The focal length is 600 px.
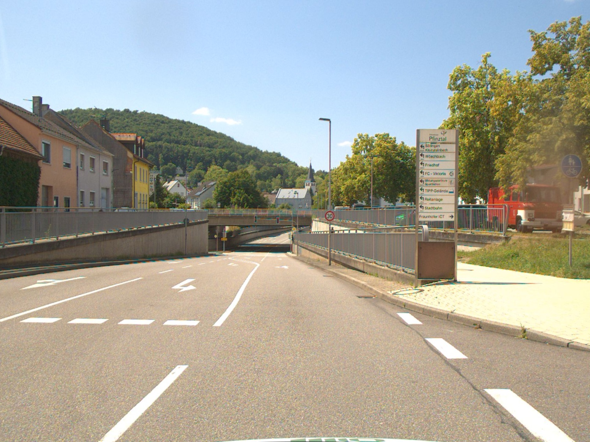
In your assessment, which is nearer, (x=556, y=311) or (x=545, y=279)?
(x=556, y=311)

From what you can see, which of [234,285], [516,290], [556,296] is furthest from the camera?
[234,285]

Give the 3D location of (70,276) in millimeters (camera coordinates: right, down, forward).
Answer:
(-7329, 1741, 19605)

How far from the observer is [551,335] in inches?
324

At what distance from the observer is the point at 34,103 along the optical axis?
51.4m

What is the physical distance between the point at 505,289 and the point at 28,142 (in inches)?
1440

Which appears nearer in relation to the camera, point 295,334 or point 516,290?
point 295,334

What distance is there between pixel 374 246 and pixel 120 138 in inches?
2283

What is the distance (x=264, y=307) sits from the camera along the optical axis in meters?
12.2

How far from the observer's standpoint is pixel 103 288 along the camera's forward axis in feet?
51.4

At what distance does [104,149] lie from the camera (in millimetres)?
60290

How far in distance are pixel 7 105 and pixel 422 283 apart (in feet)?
134

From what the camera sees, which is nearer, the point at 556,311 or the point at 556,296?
the point at 556,311

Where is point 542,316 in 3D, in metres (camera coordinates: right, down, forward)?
(3.99, 1.47, 9.53)

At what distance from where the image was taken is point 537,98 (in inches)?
955

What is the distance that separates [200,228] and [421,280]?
2408 inches

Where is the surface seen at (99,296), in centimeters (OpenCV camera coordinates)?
(-442, 163, 1358)

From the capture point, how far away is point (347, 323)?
10.1 m

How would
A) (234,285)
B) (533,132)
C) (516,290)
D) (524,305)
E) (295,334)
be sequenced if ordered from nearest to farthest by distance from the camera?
(295,334) → (524,305) → (516,290) → (234,285) → (533,132)

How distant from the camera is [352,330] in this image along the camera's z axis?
9339mm

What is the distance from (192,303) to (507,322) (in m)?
6.36

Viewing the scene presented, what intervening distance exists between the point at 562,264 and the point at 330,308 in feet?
25.7

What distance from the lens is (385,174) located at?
1875 inches
